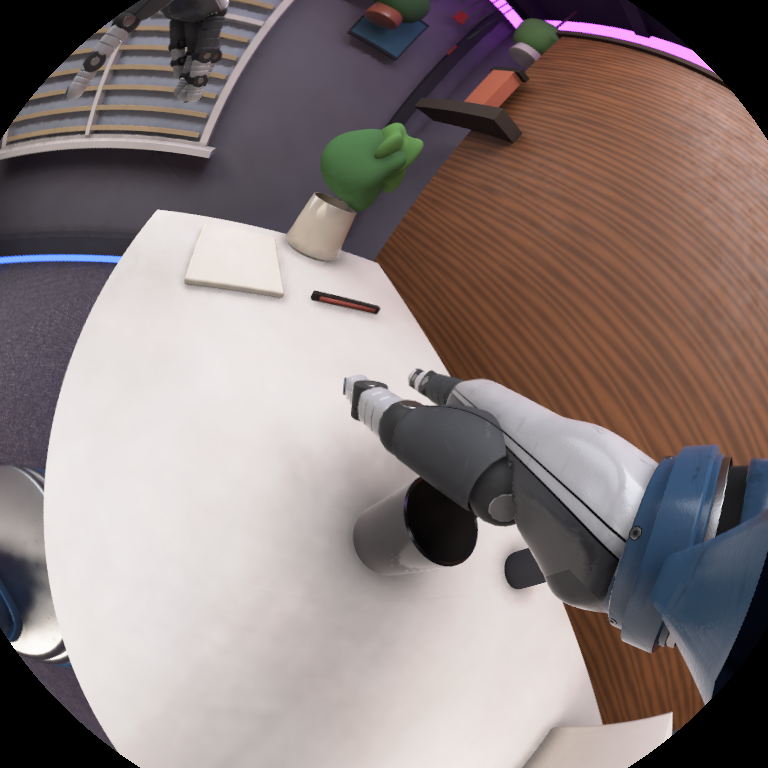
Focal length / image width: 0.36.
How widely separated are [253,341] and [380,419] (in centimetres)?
28.6

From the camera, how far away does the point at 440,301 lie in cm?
86.1

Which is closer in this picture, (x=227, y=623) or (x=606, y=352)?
(x=227, y=623)

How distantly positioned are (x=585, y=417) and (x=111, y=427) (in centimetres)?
80.8

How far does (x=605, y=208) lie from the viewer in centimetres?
42.6

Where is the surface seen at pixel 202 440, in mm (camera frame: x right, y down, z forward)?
(-187, 58, 235)

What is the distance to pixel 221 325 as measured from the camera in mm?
337

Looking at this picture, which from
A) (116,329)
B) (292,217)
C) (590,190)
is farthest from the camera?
(292,217)

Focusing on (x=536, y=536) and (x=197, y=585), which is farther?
(x=197, y=585)

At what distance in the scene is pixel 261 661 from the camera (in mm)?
129

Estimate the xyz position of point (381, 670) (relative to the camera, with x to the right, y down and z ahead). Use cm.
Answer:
(-0.3, 28.8, 16.7)

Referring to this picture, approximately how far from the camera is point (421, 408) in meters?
0.135

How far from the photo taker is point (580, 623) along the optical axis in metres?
0.395

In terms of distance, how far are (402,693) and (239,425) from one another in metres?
0.350

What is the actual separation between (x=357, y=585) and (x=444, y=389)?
0.217 m

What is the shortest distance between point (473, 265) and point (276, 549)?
2.767 feet

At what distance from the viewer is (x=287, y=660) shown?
0.141 meters

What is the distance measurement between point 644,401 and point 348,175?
0.783m

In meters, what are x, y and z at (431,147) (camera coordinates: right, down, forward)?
(0.276, -1.374, 1.159)

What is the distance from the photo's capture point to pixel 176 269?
1.122ft

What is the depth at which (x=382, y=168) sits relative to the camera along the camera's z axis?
449mm

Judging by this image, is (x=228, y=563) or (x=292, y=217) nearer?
(x=228, y=563)

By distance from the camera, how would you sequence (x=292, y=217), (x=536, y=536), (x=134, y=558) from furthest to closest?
(x=292, y=217) → (x=134, y=558) → (x=536, y=536)
